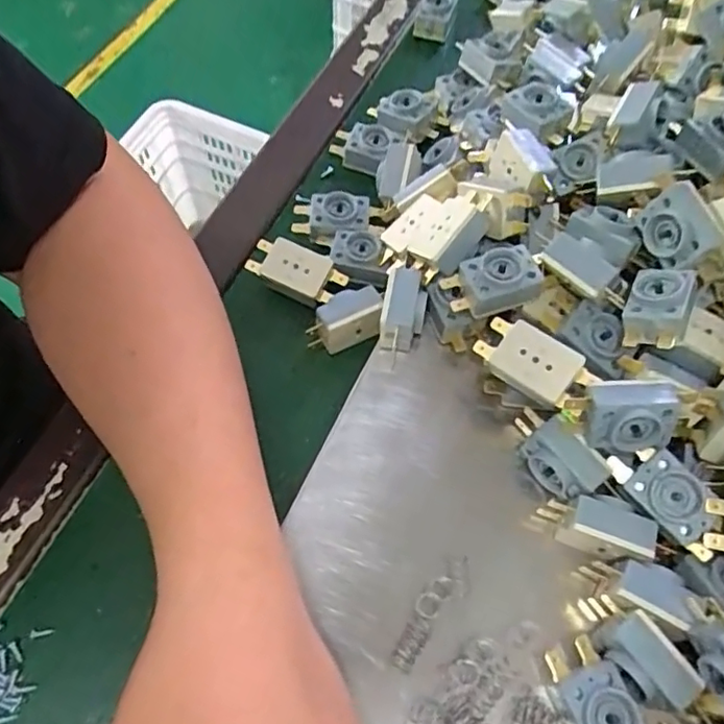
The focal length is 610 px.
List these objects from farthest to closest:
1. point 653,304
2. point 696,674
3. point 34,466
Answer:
1. point 34,466
2. point 653,304
3. point 696,674

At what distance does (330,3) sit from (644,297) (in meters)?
1.582

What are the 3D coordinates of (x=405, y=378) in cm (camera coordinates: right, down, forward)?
(2.3, 0.9, 32.9)

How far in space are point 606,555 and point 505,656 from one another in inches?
2.55

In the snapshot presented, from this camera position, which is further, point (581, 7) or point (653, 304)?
point (581, 7)

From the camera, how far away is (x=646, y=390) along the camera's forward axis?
0.272 meters

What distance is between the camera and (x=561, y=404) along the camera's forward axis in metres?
0.285

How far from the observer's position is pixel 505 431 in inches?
12.74

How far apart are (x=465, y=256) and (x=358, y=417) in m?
0.101

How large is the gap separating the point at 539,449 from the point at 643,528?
0.183ft

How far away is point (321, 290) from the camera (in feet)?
1.161

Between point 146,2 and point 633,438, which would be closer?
point 633,438

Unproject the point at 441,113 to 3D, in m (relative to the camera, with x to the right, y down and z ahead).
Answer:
(0.057, -0.178, 0.434)

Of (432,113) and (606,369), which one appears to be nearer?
(606,369)

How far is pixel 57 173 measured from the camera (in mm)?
285

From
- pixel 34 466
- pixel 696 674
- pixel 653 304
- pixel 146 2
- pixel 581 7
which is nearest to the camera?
pixel 696 674

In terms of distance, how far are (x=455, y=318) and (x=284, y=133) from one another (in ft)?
0.935

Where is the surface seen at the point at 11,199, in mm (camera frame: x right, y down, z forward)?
(-159, -74, 275)

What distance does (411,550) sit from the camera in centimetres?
28.6

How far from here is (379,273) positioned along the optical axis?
36.2 centimetres

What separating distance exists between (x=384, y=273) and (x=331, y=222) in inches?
1.99

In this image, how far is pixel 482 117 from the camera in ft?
1.280

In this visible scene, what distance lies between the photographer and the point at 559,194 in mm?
360
